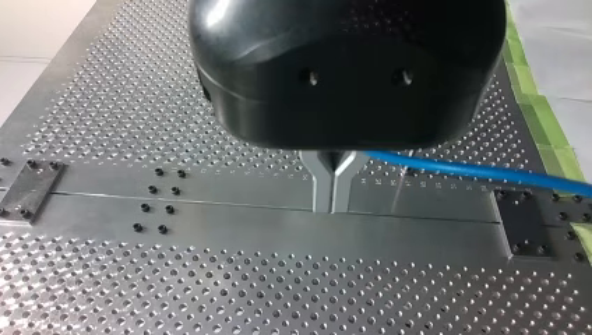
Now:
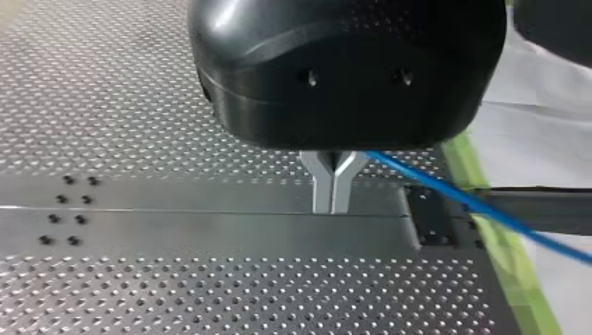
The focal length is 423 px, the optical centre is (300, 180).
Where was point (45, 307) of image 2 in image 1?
[137, 291]
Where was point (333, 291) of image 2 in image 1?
[415, 297]
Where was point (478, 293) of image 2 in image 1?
[579, 312]
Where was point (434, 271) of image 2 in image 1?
[529, 284]
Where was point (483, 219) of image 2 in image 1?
[585, 230]
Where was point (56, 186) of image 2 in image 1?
[149, 177]
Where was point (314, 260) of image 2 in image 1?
[395, 263]
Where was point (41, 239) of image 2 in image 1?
[134, 226]
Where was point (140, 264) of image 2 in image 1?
[223, 255]
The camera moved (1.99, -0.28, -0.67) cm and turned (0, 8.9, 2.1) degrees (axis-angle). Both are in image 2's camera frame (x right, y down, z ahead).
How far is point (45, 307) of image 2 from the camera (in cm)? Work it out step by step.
In image 1: (137, 291)
Lens distortion: small
Without the rotation = (137, 291) rotated by (0, -8.9, -2.1) degrees = (61, 307)
Parallax in x = 61 - 45 = 16 px
Pixels from centre = 61 - 300 = -239 px
Depth = (focal length * move right - pixels from centre * move ahead) / parallax = (423 * 1.99 - (-239) * (-0.67)) / 16 = (841.77 - 160.13) / 16 = 681.64 / 16 = 42.6 cm
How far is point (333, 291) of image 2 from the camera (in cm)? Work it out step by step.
In image 1: (415, 297)
Lens distortion: small
Without the rotation = (415, 297) rotated by (0, -8.9, -2.1) degrees = (351, 291)
Parallax in x = 351 - 333 = 18 px
Pixels from centre = 351 - 300 = 51 px
Depth = (focal length * move right - pixels from centre * move ahead) / parallax = (423 * 1.99 - 51 * (-0.67)) / 18 = (841.77 - (-34.17)) / 18 = 875.94 / 18 = 48.7 cm
